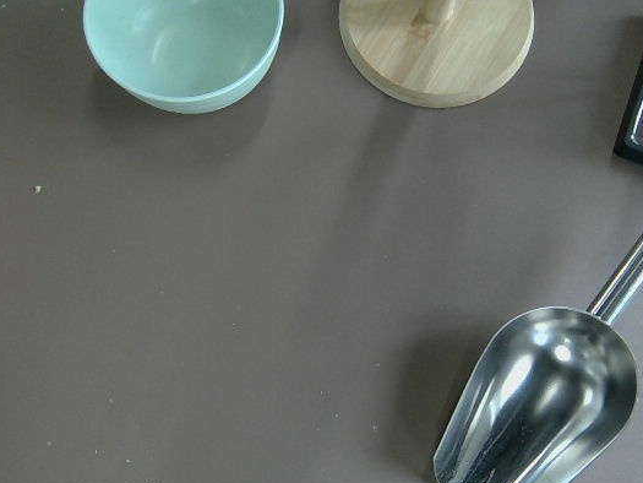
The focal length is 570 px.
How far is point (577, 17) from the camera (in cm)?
44.8
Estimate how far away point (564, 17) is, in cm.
44.8
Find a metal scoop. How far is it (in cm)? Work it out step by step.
Pixel: (549, 396)
Edges: (519, 316), (636, 394)
Size in the image = sqrt((636 - 519)^2 + (394 - 316)^2) = 141 px
True size ≈ 8.6 cm
Depth = focal length * true size / size in the image = 570 * 8.6 / 141 = 34.8 cm
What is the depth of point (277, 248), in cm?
41.0
